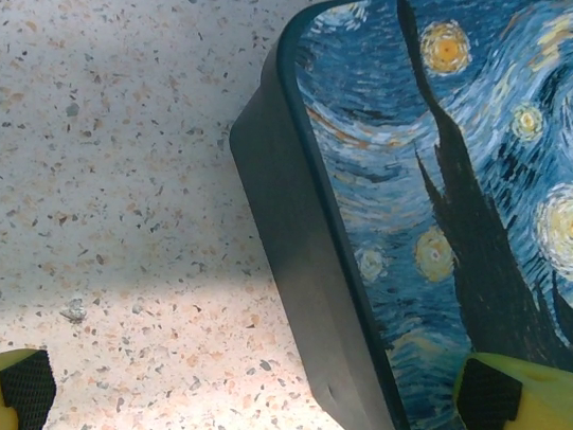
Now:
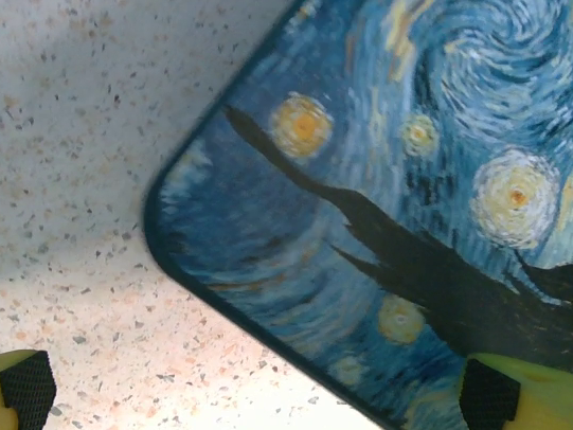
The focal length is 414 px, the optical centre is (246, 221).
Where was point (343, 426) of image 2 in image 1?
hidden
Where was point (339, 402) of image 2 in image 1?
hidden
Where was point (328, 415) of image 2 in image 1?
hidden
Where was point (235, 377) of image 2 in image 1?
hidden
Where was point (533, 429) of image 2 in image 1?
on the gripper
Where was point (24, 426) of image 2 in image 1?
on the gripper
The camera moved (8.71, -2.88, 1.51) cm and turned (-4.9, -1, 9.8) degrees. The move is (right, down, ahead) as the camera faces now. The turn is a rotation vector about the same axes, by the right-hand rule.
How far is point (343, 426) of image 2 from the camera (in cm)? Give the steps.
Match in image 1: hidden, so can't triangulate
Depth ≈ 16.8 cm
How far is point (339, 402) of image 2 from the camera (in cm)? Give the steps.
Match in image 1: hidden, so can't triangulate
Depth ≈ 16.8 cm
